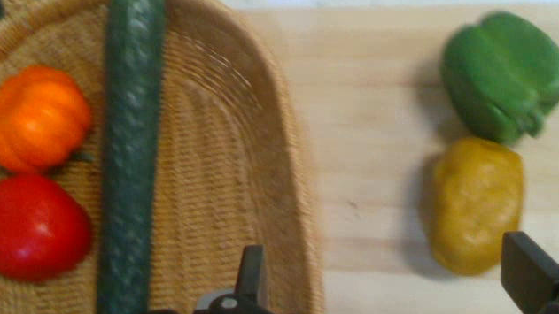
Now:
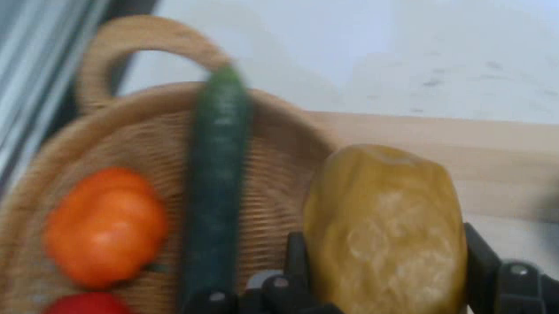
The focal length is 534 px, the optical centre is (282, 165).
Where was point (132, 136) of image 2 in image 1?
[50, 34]
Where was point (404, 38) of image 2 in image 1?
out of view
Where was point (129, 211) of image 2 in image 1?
[56, 98]
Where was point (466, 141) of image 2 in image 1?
[357, 24]
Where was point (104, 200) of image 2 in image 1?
[30, 89]
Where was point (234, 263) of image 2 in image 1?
[158, 135]
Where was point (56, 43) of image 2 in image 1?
out of view
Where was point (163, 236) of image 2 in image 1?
[91, 123]
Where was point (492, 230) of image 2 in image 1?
[379, 96]
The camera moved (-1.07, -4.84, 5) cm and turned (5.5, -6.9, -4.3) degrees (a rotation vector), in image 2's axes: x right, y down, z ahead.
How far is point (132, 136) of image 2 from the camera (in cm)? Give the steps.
Same point in image 1: (50, 34)
Lens distortion: small
Corrected for the turn = (50, 34) rotated by (-5.5, 6.9, 4.3) degrees = (134, 78)
Disparity in y = 78 − 136 = -58 px
Pixels from centre = 78 − 165 = -87 px
Depth = (focal length × move down − pixels from centre × move ahead) / disparity = (534 × (-4.84) − (-87) × 5) / (-58) = (-2584.56 − (-435)) / (-58) = -2149.56 / (-58) = 37.1 cm
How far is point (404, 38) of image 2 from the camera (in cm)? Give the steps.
Same point in image 1: out of view, so can't triangulate
Estimated depth ≈ 42.2 cm
